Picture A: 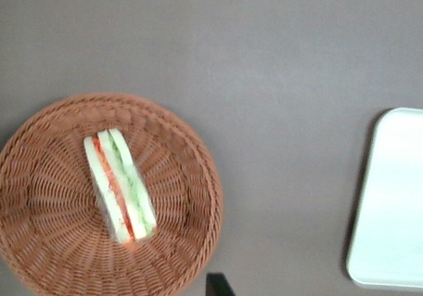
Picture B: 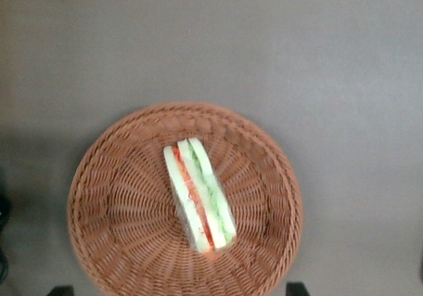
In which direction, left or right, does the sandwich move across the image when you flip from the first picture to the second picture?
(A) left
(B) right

(B) right

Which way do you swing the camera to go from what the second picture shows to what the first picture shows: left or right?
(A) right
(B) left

(A) right

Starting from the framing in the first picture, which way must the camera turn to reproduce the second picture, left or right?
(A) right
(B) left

(B) left

